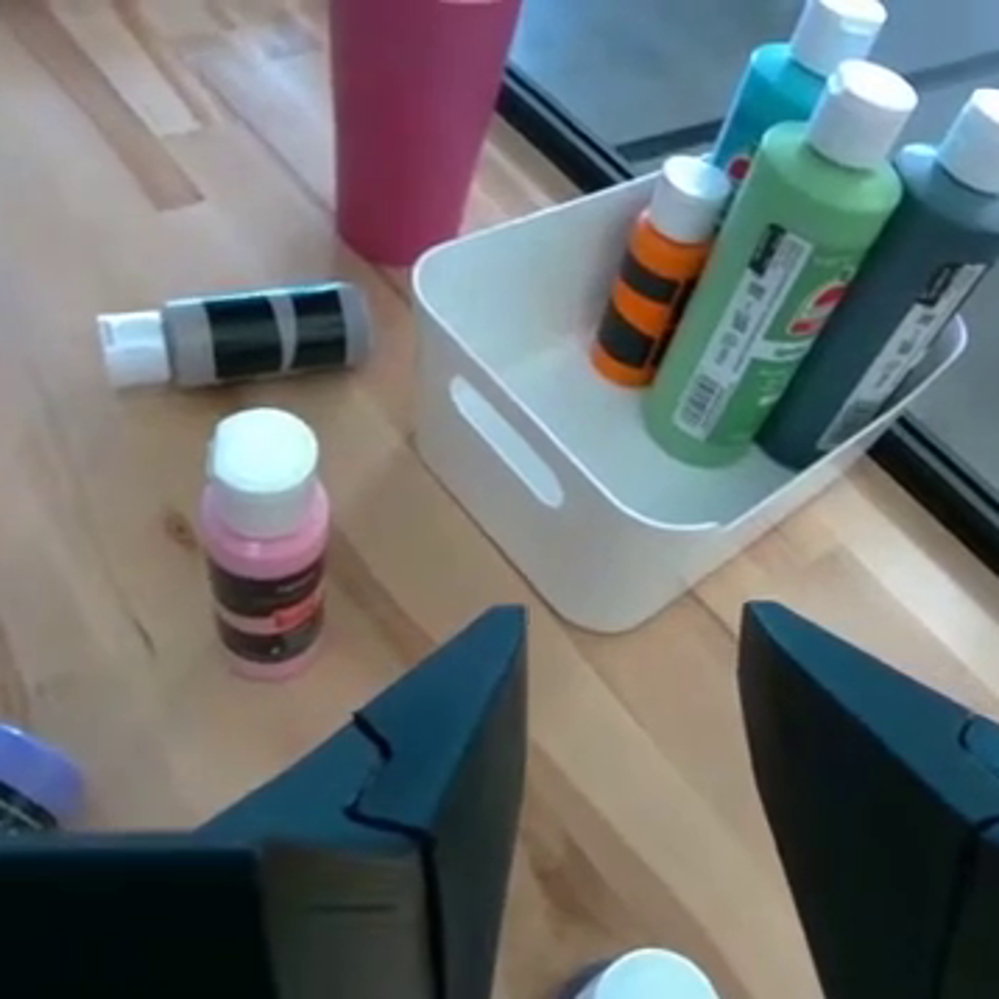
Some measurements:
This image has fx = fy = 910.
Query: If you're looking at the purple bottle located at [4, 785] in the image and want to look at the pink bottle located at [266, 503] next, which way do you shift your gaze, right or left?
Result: Right.
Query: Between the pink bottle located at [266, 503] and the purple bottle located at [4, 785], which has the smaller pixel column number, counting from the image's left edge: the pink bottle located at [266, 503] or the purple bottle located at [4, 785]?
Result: The purple bottle.
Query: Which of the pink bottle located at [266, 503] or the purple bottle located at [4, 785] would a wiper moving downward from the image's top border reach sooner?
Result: The pink bottle.
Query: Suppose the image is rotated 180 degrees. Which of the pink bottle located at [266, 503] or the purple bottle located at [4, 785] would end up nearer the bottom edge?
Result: The pink bottle.
